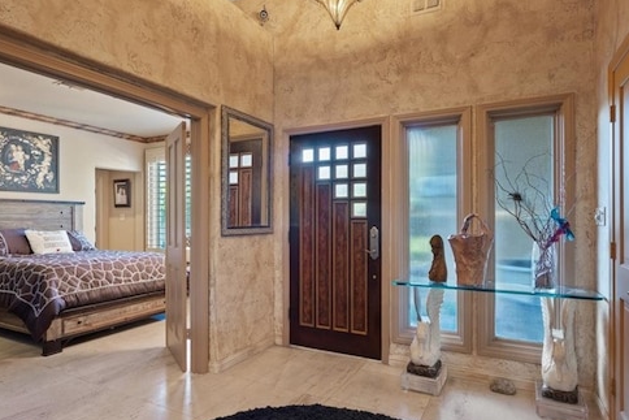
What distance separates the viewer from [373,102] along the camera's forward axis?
3.44m

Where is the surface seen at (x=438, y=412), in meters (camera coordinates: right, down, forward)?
(0.82, 1.34, 2.42)

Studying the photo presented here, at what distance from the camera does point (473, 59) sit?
3089 millimetres

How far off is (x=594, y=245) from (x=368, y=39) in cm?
244

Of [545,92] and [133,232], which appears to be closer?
[545,92]

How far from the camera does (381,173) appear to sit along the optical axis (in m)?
3.36

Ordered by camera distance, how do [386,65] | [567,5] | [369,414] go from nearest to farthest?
[369,414], [567,5], [386,65]

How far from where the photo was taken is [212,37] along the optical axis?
10.2 feet

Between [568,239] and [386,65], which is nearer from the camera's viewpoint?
[568,239]

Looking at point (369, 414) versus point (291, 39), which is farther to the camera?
point (291, 39)

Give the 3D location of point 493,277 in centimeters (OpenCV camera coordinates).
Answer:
(141, 54, 298)

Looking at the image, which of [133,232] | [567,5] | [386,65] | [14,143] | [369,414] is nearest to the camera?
[369,414]

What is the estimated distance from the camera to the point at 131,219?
24.9ft

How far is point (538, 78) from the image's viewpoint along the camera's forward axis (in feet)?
9.43

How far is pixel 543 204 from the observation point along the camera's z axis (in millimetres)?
2868

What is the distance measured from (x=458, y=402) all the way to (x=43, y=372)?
3.29m

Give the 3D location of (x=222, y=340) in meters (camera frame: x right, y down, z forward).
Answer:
(-0.79, 1.12, 3.14)

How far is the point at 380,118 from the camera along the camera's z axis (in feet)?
11.1

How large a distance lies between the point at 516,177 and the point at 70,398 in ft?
12.1

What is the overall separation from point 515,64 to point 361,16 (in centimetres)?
140

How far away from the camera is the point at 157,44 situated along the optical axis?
2624 millimetres

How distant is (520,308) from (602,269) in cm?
67

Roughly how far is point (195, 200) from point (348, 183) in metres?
1.38
